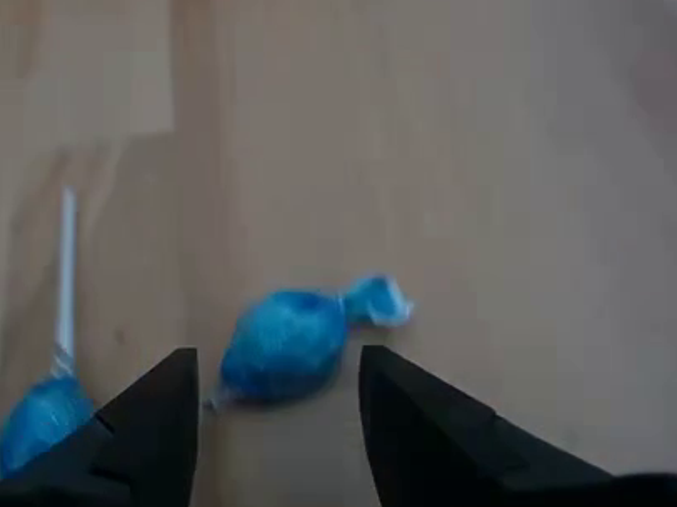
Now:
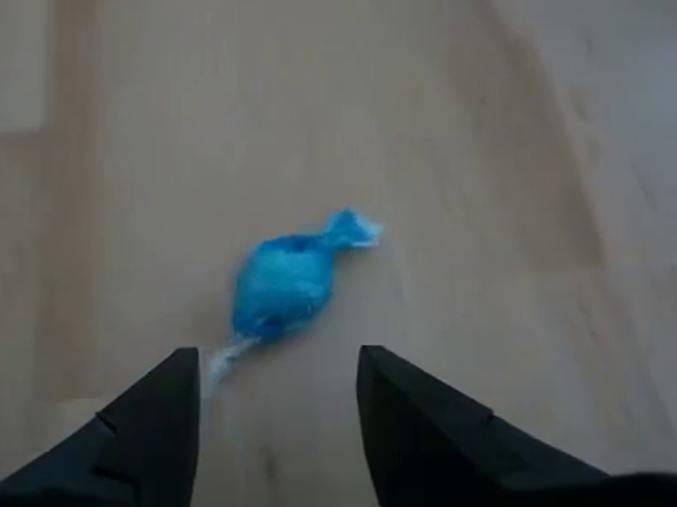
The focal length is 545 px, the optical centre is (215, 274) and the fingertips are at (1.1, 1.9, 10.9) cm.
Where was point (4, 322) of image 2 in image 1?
[148, 322]
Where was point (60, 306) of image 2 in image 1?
[204, 305]
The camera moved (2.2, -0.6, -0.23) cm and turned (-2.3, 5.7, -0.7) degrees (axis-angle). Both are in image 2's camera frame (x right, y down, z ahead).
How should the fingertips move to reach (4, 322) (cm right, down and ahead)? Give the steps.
In image 1: (148, 322)
Lens distortion: small
Corrected for the turn = (148, 322) rotated by (2.3, -5.7, 0.7) degrees = (92, 299)
Disparity in x = 92 − 4 = 88 px
Pixels from centre = 92 − 215 = -123 px
Depth = (focal length × move right − pixels from centre × move ahead) / disparity = (545 × 2.2 − (-123) × (-0.23)) / 88 = (1199 − 28.29) / 88 = 1170.71 / 88 = 13.3 cm
Right of the camera = (x − centre x) × depth / focal length = (4 − 215) × 13.3 / 545 = -5.1 cm
Down from the camera = (y − centre y) × depth / focal length = (322 − 274) × 13.3 / 545 = 1.2 cm
From the fingertips = (right, down, depth) − fingertips = (-5.1, 1.2, 13.3) − (1.1, 1.9, 10.9) = (-6.2, -0.7, 2.4) cm
Between the fingers? no
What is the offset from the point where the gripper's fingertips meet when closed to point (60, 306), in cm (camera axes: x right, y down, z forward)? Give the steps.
In image 1: (204, 305)
Lens distortion: small
Corrected for the turn = (204, 305) rotated by (2.3, -5.7, 0.7) degrees = (149, 283)
Disparity in x = 149 − 60 = 89 px
Pixels from centre = 149 − 215 = -66 px
Depth = (focal length × move right − pixels from centre × move ahead) / disparity = (545 × 2.2 − (-66) × (-0.23)) / 89 = (1199 − 15.18) / 89 = 1183.82 / 89 = 13.3 cm
Right of the camera = (x − centre x) × depth / focal length = (60 − 215) × 13.3 / 545 = -3.8 cm
Down from the camera = (y − centre y) × depth / focal length = (306 − 274) × 13.3 / 545 = 0.8 cm
From the fingertips = (right, down, depth) − fingertips = (-3.8, 0.8, 13.3) − (1.1, 1.9, 10.9) = (-4.9, -1.1, 2.4) cm
Between the fingers? no
